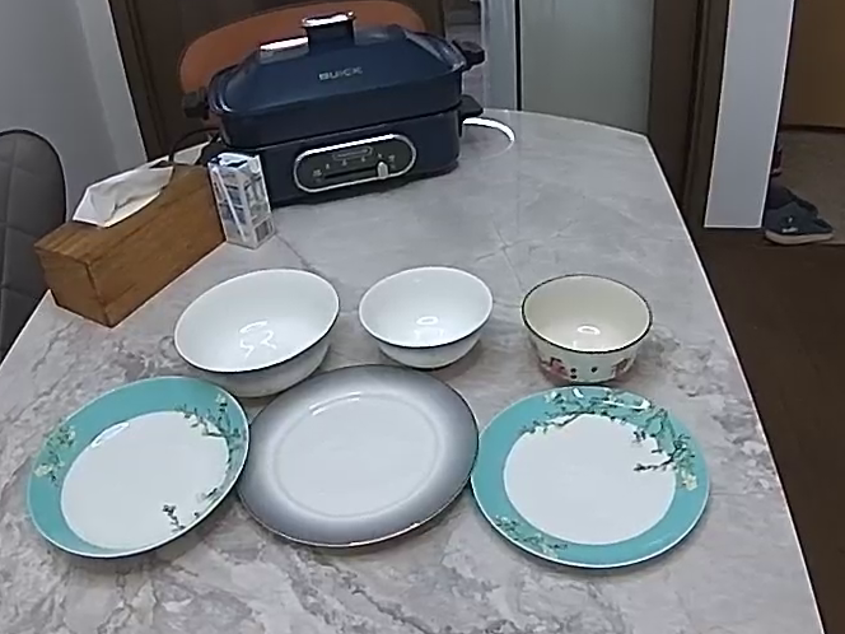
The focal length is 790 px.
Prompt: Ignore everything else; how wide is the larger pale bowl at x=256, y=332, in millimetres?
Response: I'd put it at 153 mm.

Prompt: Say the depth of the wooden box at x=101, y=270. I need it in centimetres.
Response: That's 77.8 cm.

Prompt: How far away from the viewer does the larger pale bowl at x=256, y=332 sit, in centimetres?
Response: That's 77.3 cm.

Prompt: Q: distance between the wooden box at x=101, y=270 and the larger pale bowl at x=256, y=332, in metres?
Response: About 0.197 m apart.

